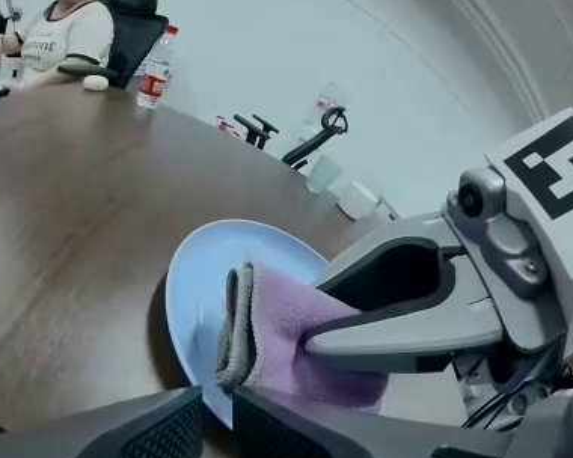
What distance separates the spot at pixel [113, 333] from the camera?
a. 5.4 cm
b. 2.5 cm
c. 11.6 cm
c
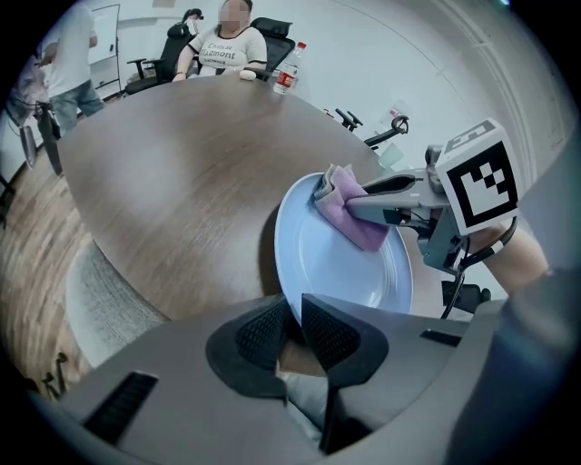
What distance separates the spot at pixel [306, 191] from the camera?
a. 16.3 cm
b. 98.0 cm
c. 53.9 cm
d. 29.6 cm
a
